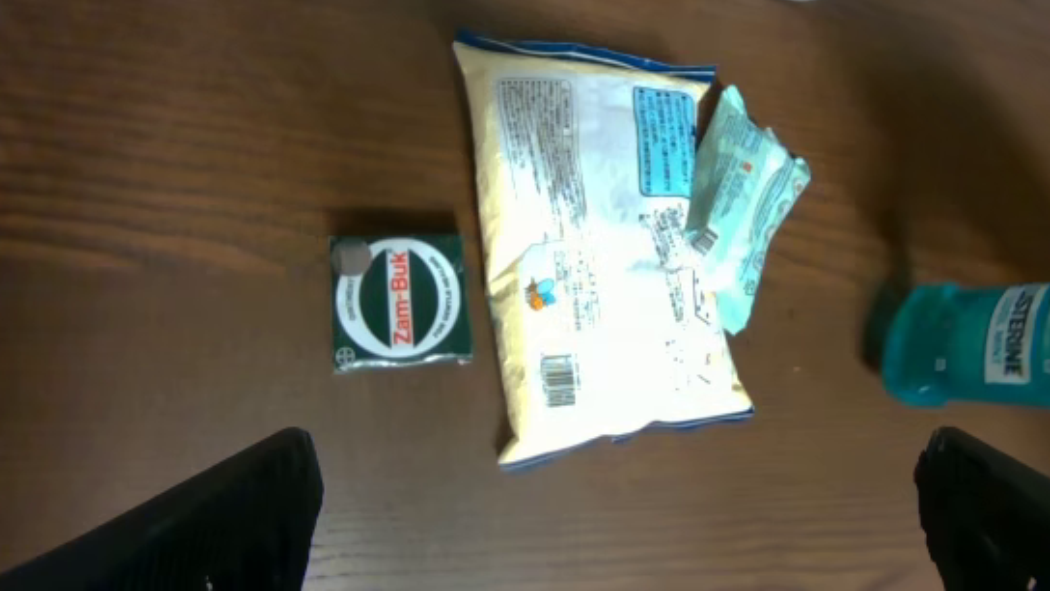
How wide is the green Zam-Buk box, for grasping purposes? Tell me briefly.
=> 5.9 cm, roughly.
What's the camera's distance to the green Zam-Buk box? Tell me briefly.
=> Looks like 29.4 cm.
